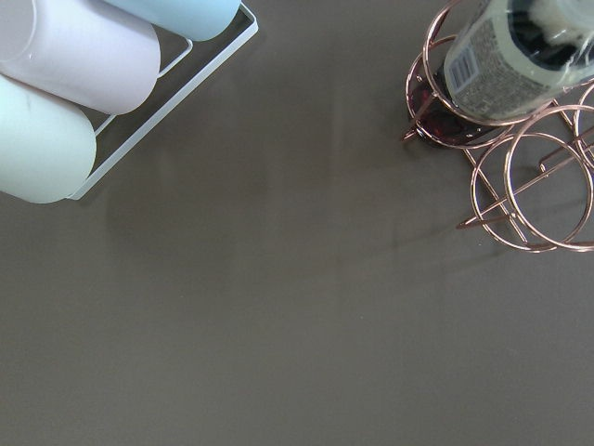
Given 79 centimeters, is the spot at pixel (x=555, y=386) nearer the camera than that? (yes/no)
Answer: yes
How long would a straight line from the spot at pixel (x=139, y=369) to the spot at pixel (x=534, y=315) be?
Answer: about 33.9 centimeters
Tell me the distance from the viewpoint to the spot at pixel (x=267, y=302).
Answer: about 37.3 centimeters
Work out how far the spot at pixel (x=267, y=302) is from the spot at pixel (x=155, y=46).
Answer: about 21.6 centimeters
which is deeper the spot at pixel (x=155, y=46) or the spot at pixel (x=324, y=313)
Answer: the spot at pixel (x=324, y=313)
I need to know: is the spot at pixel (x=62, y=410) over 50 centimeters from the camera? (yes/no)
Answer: no
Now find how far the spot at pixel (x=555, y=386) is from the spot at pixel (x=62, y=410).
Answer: about 42.0 centimeters
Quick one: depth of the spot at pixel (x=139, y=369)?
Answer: about 37.3 centimeters
